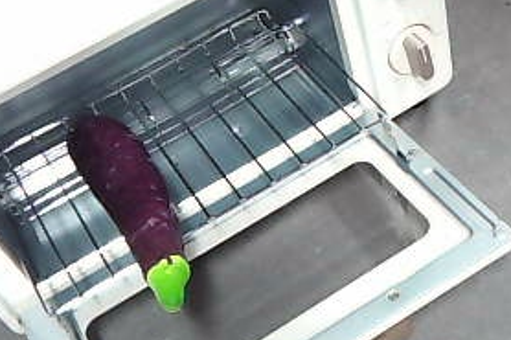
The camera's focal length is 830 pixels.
Sweeping sideways from the photo's centre, which direction gets you to the purple eggplant before you hit the edge, left or right?
[A] left
[B] right
[A]
Pushing it toward the image centre, which direction does the purple eggplant go: left or right?
[A] left
[B] right
[B]
